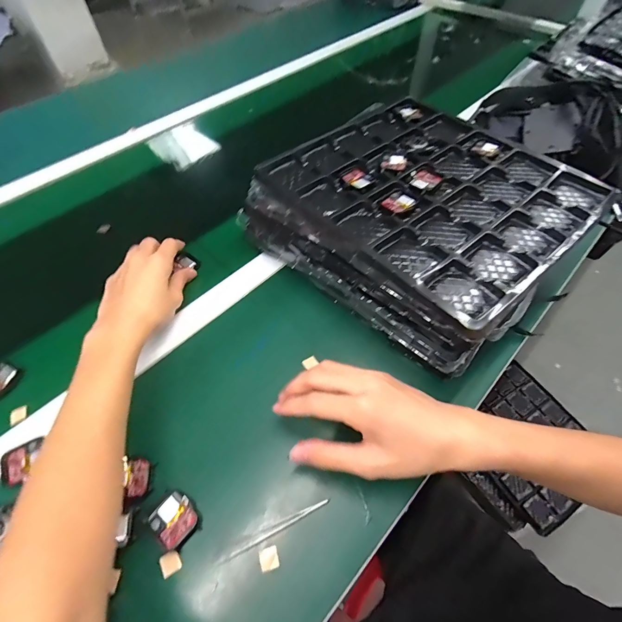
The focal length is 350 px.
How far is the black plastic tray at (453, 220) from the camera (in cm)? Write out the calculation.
Edges: (277, 156), (518, 302)
Actual span parallel to the image plane ~ 35.8 cm
Span in pixels = sqrt((518 - 277)**2 + (302 - 156)**2) = 282 px
Distance = focal length * actual span / span in pixels = 350 * 35.8 / 282 = 44.4 cm
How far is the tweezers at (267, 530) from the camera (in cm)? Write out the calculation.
Edges: (215, 563), (327, 498)
Actual span parallel to the image plane ~ 11.7 cm
Span in pixels = sqrt((327 - 215)**2 + (563 - 498)**2) = 129 px
Distance = focal length * actual span / span in pixels = 350 * 11.7 / 129 = 31.7 cm
